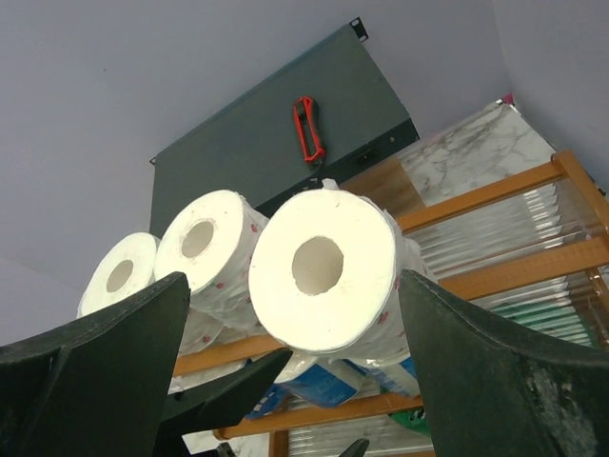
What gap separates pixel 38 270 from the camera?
3.164 ft

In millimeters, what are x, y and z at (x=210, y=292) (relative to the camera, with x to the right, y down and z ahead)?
(-80, 52, 312)

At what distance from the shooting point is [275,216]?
0.278 meters

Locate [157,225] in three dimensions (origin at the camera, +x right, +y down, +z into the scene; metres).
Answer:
(-0.246, -0.009, 0.612)

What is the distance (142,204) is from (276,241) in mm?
693

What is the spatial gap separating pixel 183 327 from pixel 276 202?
14.68 inches

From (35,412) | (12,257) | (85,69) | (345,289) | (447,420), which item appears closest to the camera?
(35,412)

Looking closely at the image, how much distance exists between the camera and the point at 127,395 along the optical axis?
0.098 metres

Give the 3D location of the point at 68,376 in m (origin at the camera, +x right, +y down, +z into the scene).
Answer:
(-0.048, 0.030, 0.075)

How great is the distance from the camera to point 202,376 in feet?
1.452

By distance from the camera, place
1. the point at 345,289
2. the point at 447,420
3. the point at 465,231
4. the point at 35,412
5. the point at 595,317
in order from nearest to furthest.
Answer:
the point at 35,412 < the point at 447,420 < the point at 345,289 < the point at 465,231 < the point at 595,317

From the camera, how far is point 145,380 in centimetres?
10.8

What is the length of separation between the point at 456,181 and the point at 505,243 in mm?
424

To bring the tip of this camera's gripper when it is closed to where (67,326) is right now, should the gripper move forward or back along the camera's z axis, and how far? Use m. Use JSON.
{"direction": "back", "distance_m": 0.056}

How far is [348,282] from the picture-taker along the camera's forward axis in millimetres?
231

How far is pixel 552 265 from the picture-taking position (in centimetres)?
28.5

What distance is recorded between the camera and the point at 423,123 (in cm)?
80.7

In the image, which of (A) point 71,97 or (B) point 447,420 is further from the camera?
(A) point 71,97

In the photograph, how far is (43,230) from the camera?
0.873 meters

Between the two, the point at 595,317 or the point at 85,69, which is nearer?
the point at 595,317

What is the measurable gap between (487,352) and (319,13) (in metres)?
0.673

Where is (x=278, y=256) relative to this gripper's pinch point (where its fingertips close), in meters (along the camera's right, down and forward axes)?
(-0.014, -0.001, 0.115)

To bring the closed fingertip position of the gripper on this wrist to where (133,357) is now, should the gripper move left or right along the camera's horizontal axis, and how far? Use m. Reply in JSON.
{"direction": "left", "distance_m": 0.042}

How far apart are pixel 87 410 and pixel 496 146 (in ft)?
2.612

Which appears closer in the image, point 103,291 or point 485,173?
point 103,291

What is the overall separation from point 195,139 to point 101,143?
204mm

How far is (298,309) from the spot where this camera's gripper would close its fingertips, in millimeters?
99
